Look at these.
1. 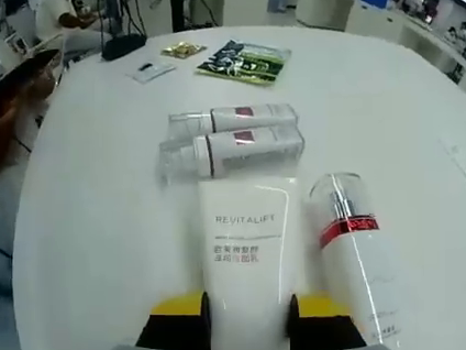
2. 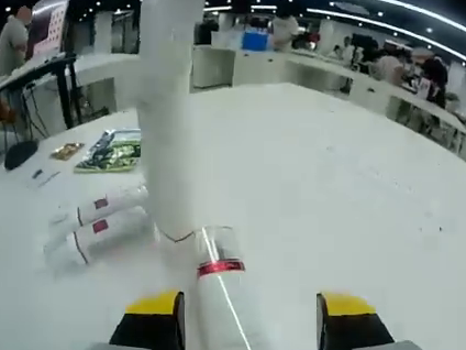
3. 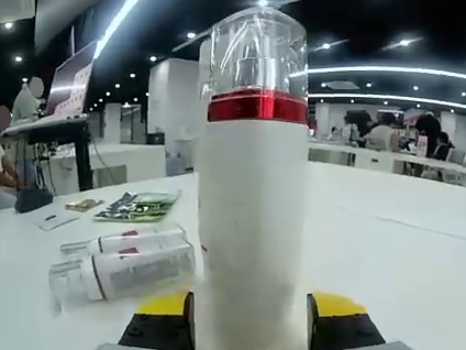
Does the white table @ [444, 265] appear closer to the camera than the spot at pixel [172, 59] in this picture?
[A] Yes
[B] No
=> A
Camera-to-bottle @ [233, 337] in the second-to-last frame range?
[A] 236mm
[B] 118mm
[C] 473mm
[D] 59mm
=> B
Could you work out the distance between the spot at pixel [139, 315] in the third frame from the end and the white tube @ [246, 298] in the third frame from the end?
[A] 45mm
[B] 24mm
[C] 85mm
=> C
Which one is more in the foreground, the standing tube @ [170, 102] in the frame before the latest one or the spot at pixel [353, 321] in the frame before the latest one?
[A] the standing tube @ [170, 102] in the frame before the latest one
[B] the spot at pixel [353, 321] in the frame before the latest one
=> B
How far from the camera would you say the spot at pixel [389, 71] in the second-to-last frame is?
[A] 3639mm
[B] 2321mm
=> B
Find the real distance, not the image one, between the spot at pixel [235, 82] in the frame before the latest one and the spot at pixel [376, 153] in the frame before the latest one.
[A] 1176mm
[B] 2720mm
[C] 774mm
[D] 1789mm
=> B
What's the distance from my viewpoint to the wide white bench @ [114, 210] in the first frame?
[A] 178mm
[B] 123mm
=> A
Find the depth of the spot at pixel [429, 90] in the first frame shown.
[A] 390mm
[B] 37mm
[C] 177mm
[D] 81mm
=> A
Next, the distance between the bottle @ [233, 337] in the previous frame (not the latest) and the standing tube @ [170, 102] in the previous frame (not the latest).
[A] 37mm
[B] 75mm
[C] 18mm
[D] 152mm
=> D
